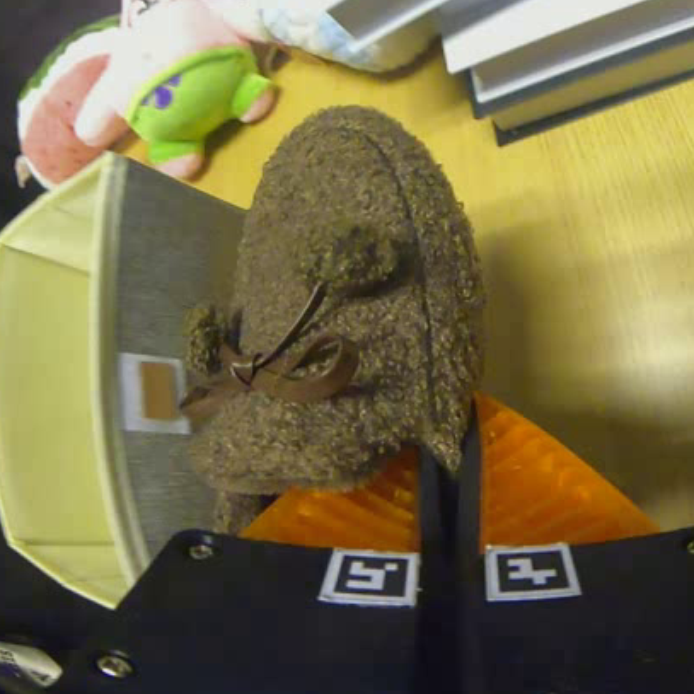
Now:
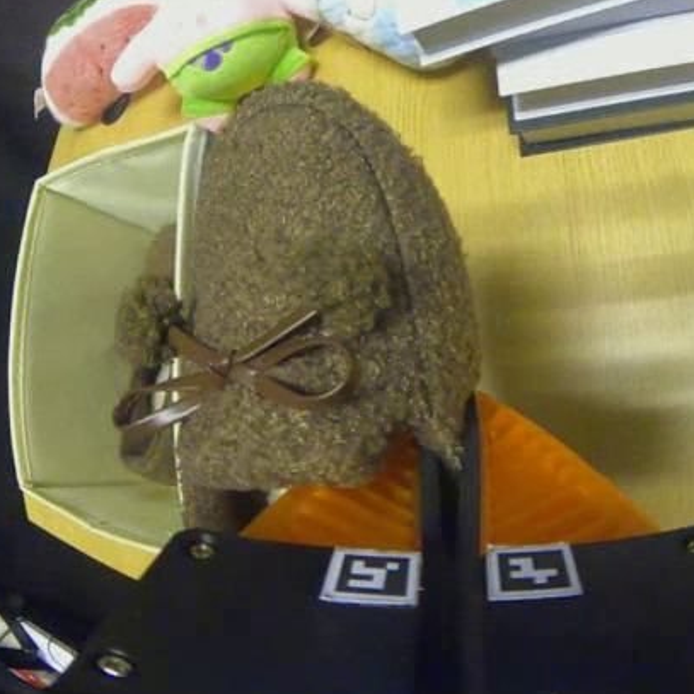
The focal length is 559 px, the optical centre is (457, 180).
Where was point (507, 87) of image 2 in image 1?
[459, 61]
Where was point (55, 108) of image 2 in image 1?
[38, 174]
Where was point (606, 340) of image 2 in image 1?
[632, 345]
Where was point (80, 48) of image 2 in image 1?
[49, 108]
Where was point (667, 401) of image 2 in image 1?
out of view
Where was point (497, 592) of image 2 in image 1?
on the gripper
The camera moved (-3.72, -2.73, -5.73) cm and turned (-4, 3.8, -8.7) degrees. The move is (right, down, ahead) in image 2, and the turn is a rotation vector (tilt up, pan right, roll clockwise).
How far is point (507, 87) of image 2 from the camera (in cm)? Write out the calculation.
Same point in image 1: (459, 61)
Lens distortion: too large to triangulate
Depth ≈ 34.2 cm
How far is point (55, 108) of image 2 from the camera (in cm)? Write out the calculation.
Same point in image 1: (38, 174)
Lens distortion: too large to triangulate
Depth ≈ 58.6 cm
